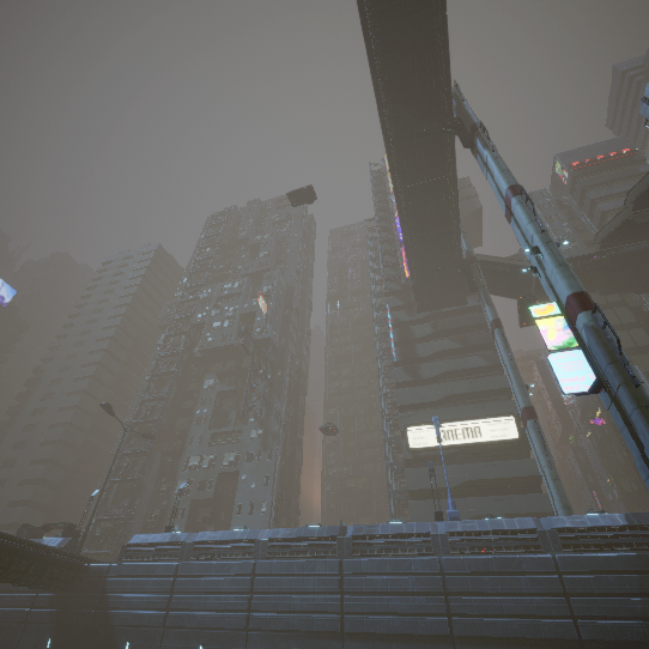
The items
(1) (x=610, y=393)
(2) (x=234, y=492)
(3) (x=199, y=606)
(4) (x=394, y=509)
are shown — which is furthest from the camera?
(2) (x=234, y=492)

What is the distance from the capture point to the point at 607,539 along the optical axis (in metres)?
21.6

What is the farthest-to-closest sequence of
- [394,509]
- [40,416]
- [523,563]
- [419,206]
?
[40,416] → [394,509] → [419,206] → [523,563]

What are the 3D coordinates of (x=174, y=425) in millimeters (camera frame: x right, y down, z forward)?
(-21465, 14400, 53955)

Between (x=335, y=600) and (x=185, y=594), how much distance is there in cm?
1068

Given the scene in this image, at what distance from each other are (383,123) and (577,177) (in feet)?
126

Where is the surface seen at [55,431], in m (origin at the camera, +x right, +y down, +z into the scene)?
(-43.26, 17.22, 60.30)

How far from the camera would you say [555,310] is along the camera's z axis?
56.9 feet

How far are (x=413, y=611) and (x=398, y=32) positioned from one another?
3758 centimetres

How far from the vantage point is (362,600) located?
2262 centimetres

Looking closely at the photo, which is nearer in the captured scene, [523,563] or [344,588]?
[523,563]

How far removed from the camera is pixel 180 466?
4927 cm

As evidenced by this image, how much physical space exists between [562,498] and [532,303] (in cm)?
1911

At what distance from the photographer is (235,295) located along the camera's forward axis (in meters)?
65.2

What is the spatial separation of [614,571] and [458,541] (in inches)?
301

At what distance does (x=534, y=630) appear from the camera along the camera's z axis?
1980 cm

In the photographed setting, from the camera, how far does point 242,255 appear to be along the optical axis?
254 feet

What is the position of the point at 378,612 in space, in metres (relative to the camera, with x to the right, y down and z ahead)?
(3.05, 16.38, 22.06)

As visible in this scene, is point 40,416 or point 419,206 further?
point 40,416

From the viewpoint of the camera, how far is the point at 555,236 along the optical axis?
1997 inches

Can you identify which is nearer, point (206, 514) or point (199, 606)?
point (199, 606)

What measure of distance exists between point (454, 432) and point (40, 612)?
121 feet

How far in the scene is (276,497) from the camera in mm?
44367
